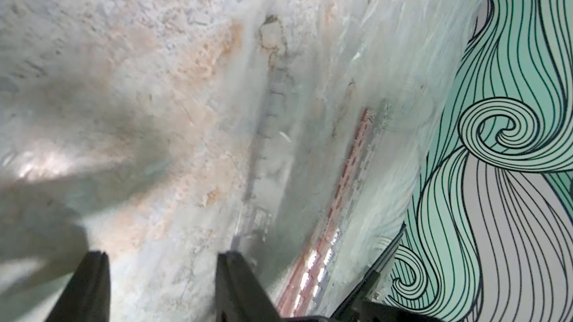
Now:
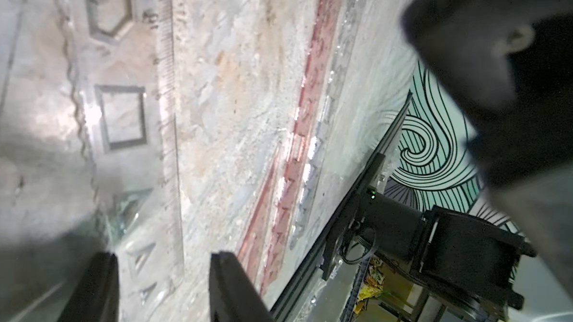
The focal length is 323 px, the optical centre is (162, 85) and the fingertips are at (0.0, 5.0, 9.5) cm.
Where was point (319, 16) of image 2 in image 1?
[355, 139]
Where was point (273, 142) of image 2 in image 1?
[316, 217]
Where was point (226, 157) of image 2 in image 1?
[296, 214]
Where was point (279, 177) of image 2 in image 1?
[313, 247]
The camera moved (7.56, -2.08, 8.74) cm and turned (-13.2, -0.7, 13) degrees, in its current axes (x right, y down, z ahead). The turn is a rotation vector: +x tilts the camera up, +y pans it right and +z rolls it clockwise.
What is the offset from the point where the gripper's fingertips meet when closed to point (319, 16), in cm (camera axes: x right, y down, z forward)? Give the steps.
Same point in image 1: (355, 139)
Lens distortion: small
Without the rotation = (355, 139) rotated by (13.2, 0.7, -13) degrees = (360, 19)
Disparity in x = 360 - 319 = 41 px
Pixels from centre = 360 - 162 = 198 px
Depth = (focal length × move right - pixels from centre × move ahead) / disparity = (323 × 7.56 - 198 × 8.74) / 41 = (2441.88 - 1730.52) / 41 = 711.36 / 41 = 17.4 cm
Right of the camera ≈ 8.4 cm
Down from the camera ≈ -3.5 cm
Offset = (right, down, depth) - fingertips = (8.4, -3.5, 17.4) - (0.0, 5.0, 9.5) = (8.4, -8.5, 7.9) cm
Between the fingers? no
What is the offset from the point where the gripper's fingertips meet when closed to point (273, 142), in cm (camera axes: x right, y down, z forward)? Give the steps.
Same point in image 1: (316, 217)
Lens distortion: small
Without the rotation = (316, 217) rotated by (13.2, 0.7, -13) degrees = (329, 102)
Disparity in x = 329 - 273 = 56 px
Pixels from centre = 329 - 162 = 167 px
Depth = (focal length × move right - pixels from centre × move ahead) / disparity = (323 × 7.56 - 167 × 8.74) / 56 = (2441.88 - 1459.58) / 56 = 982.3 / 56 = 17.5 cm
Right of the camera ≈ 6.0 cm
Down from the camera ≈ 2.9 cm
Offset = (right, down, depth) - fingertips = (6.0, 2.9, 17.5) - (0.0, 5.0, 9.5) = (6.0, -2.1, 8.0) cm
Between the fingers? no
